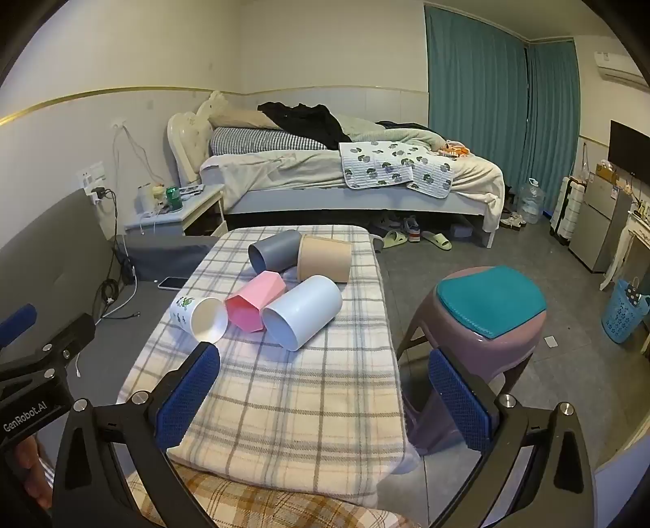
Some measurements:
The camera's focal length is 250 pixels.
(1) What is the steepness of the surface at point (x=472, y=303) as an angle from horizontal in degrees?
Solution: Approximately 1 degree
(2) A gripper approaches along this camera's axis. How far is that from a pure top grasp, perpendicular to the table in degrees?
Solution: Approximately 57 degrees
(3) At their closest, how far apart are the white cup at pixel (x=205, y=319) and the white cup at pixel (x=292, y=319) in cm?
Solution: Approximately 7.3 centimetres
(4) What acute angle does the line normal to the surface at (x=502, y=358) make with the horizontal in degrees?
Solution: Approximately 12 degrees
